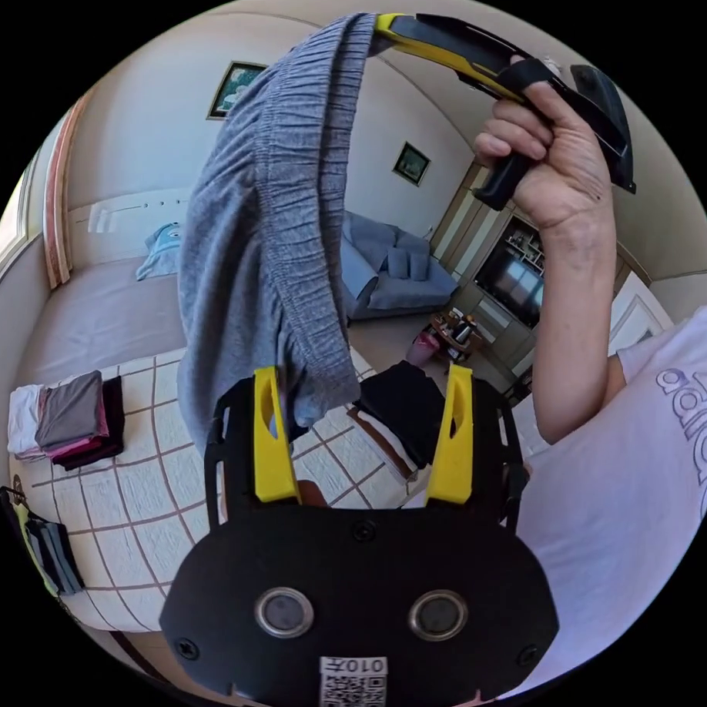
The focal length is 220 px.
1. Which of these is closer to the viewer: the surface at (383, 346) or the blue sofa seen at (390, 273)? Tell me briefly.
Should be the surface at (383, 346).
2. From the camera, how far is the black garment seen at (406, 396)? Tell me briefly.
Close to 0.88 m.
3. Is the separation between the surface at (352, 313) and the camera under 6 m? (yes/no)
yes
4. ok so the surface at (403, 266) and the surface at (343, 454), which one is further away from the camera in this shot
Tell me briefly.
The farther one is the surface at (403, 266).
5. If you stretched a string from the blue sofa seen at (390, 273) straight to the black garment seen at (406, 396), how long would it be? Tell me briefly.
Just about 2.56 m.
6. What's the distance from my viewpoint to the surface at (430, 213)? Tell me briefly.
3.40 m from the camera.
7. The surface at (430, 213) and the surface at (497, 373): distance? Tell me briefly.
It comes to 3.14 m.
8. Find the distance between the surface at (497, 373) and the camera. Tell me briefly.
That's 3.36 m.
